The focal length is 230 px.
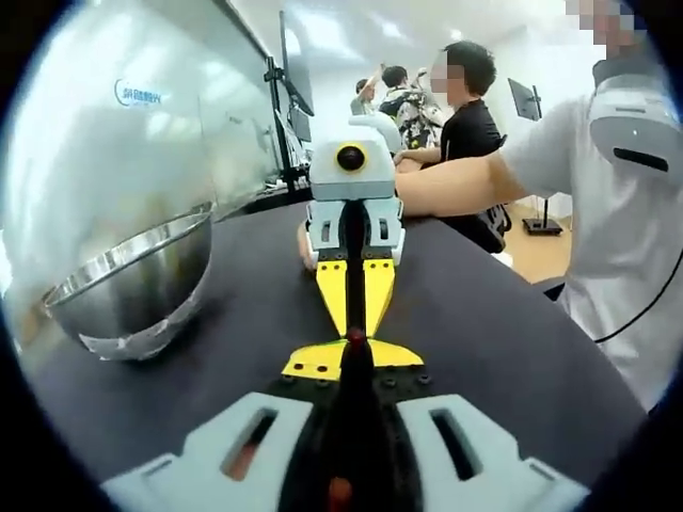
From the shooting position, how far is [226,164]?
112.2 centimetres

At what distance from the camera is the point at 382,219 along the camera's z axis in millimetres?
194

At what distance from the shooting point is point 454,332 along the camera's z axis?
0.126 meters

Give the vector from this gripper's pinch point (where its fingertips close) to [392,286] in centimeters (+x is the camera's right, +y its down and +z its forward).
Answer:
(3.4, -2.4, 3.1)

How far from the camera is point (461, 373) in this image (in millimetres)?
96

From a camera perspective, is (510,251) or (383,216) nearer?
(383,216)

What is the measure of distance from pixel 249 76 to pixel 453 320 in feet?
6.916

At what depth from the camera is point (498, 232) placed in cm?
92.9

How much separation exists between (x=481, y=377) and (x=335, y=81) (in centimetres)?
393.7

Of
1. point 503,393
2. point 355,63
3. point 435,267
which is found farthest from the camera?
point 355,63

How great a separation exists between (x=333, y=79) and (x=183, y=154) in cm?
321.4

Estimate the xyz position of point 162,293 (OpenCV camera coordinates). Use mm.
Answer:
(-119, 29, 107)

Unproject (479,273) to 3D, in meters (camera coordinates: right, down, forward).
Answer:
(0.120, 0.022, 0.180)

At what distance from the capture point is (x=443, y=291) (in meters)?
0.169

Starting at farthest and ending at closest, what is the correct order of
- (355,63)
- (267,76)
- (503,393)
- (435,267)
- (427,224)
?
(355,63) > (267,76) > (427,224) > (435,267) > (503,393)

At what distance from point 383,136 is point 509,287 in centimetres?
17.8

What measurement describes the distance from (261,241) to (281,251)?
90 millimetres

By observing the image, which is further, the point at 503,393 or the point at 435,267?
the point at 435,267

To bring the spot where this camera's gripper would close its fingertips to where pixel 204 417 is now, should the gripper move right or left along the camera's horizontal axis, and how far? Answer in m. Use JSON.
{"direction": "left", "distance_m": 0.081}

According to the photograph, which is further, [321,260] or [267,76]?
[267,76]

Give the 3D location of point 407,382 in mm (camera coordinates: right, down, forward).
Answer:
(23, 51, 73)

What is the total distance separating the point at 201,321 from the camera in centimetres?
17.8

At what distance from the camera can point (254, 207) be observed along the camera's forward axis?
1221mm

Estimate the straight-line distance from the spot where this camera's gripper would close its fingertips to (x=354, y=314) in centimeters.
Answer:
4.0

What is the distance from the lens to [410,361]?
0.087 metres

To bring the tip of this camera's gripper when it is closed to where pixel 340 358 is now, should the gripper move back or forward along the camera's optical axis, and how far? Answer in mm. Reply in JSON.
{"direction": "back", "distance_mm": 34}
